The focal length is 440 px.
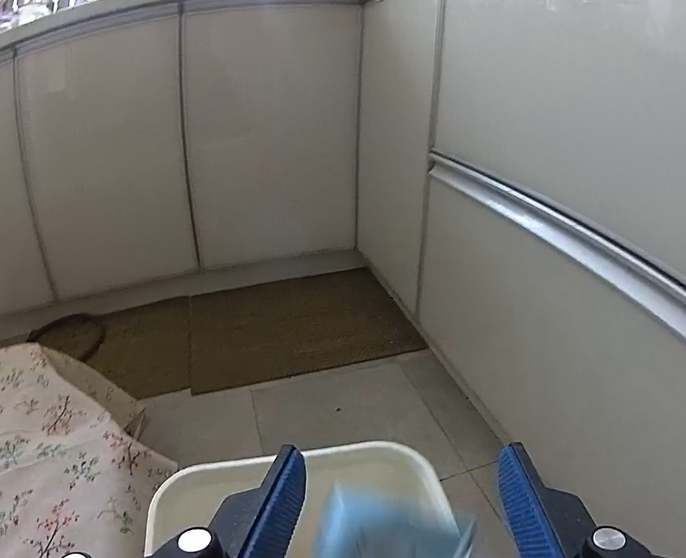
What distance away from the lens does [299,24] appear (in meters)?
0.858

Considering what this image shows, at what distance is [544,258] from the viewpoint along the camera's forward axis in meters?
0.438

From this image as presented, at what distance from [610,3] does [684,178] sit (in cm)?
17.8

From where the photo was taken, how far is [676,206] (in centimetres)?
26.6

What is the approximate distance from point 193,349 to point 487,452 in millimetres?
631

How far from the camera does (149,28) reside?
2.522 ft

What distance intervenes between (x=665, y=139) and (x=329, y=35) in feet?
2.655

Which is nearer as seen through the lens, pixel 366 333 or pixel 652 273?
pixel 652 273

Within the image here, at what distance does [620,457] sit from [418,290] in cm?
49.6

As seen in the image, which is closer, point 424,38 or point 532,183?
point 532,183

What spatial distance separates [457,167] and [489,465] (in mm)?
449

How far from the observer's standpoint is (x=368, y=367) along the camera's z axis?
837 mm

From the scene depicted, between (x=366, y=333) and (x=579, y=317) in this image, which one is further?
(x=366, y=333)

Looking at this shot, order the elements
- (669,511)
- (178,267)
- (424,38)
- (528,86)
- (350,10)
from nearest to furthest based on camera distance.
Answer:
(669,511)
(528,86)
(424,38)
(350,10)
(178,267)

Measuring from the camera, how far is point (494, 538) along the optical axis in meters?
0.486

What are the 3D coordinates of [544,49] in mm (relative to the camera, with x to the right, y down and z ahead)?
(198, -252, 383)

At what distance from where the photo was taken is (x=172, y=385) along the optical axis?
805mm

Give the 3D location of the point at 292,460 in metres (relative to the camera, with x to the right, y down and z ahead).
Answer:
(-0.014, 0.046, 0.104)

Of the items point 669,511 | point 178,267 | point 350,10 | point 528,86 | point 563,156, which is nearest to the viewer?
point 669,511

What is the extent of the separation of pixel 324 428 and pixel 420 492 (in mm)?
411

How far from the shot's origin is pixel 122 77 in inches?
31.45

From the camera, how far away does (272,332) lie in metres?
0.955

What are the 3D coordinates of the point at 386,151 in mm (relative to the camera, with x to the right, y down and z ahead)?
(82, -258, 854)
